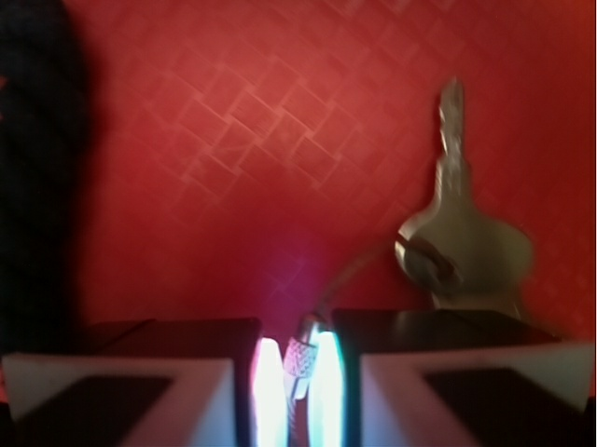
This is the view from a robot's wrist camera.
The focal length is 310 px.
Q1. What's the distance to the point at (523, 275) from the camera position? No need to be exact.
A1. Approx. 8 centimeters.

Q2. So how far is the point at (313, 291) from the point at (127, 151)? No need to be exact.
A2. Approx. 5 centimeters.

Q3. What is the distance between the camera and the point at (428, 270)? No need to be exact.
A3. Approx. 7 centimeters.

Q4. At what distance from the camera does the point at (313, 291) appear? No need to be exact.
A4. Approx. 7 centimeters.

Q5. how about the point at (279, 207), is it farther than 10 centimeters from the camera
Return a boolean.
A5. False

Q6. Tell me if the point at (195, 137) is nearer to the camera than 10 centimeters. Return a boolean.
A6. True

